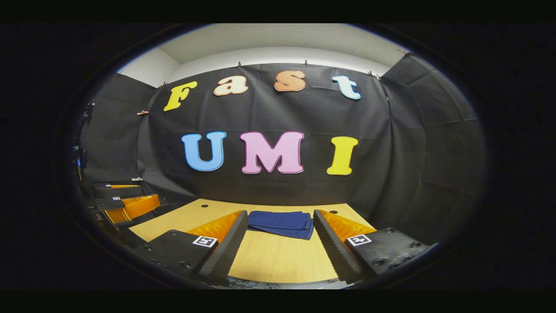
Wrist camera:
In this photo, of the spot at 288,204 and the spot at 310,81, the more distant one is the spot at 288,204.
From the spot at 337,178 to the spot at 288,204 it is 36.4 centimeters.
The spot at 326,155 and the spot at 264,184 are 40.8 centimeters apart.
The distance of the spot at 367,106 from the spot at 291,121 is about 52.3 centimeters.
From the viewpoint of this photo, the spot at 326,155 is 71.1 centimeters away.
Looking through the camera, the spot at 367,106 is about 57.6 centimeters away.
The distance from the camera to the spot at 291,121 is 65.8 centimeters.
